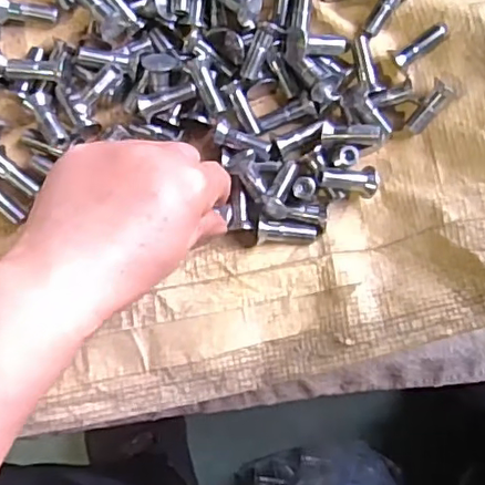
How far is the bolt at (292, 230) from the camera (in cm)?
36.9
